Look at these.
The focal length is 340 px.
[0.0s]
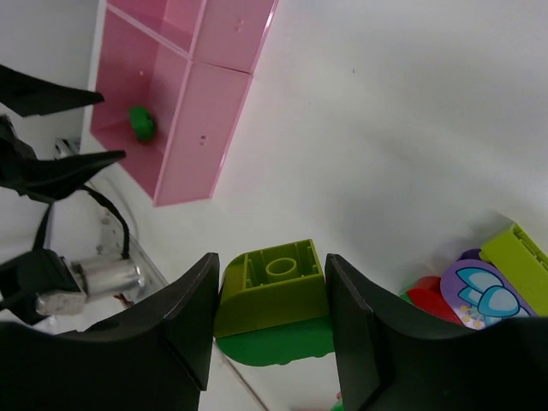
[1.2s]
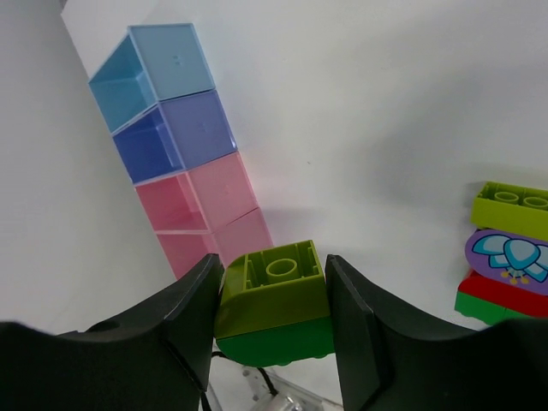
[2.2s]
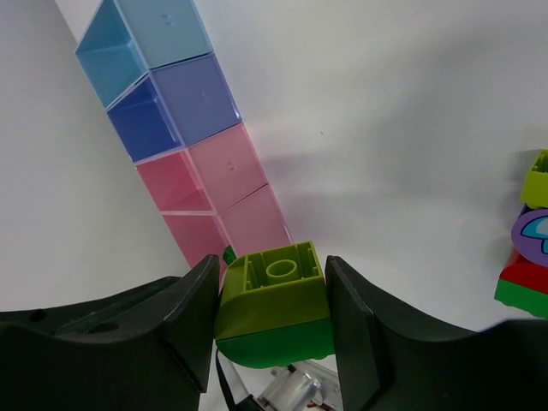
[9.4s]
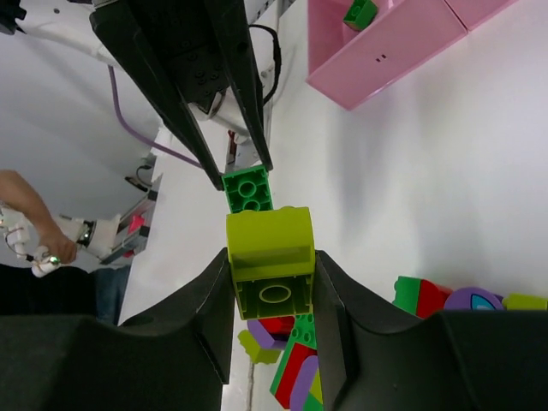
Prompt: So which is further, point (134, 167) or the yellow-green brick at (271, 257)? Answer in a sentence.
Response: Of point (134, 167) and the yellow-green brick at (271, 257), the one with the larger depth is point (134, 167).

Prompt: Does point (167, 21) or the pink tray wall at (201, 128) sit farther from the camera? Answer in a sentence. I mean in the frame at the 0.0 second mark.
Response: As for point (167, 21) and the pink tray wall at (201, 128), the farther away is point (167, 21).

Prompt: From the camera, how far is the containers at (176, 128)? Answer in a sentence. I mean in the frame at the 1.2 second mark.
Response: By my estimate, the containers at (176, 128) are 35.0 cm from the camera.

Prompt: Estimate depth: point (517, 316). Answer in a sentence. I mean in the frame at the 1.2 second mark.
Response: By my estimate, point (517, 316) is 23.1 cm from the camera.

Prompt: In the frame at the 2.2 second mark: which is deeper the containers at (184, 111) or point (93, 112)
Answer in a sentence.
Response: From the camera's viewpoint, the farther of the containers at (184, 111) and point (93, 112) is point (93, 112).

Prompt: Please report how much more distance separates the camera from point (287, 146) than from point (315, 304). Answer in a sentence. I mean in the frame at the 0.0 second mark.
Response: Along the optical axis, point (287, 146) is offset behind point (315, 304) by 19.2 cm.

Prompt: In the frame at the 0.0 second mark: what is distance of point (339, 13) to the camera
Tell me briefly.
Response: The camera is separated from point (339, 13) by 26.7 cm.

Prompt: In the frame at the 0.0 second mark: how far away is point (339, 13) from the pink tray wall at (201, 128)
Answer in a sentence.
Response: Taking depth into account, the pink tray wall at (201, 128) and point (339, 13) are 15.8 cm apart.

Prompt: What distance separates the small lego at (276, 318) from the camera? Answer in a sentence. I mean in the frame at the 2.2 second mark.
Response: Seen from the camera, the small lego at (276, 318) lies at a depth of 12.7 cm.

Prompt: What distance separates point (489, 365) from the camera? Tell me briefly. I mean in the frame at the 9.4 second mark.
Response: Looking through the camera, point (489, 365) is about 3.1 cm away.

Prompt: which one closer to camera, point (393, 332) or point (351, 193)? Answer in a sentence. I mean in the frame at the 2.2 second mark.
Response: In the comparison between point (393, 332) and point (351, 193), the closer to the camera is point (393, 332).

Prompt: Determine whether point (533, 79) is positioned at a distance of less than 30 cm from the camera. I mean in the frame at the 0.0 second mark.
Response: Yep.

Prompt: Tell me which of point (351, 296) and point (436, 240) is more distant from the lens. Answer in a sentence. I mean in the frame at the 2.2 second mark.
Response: When point (351, 296) and point (436, 240) are compared by camera distance, the farther is point (436, 240).

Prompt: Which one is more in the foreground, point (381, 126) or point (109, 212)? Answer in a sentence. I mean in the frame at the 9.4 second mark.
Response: From the camera's viewpoint, the closer of point (381, 126) and point (109, 212) is point (381, 126).

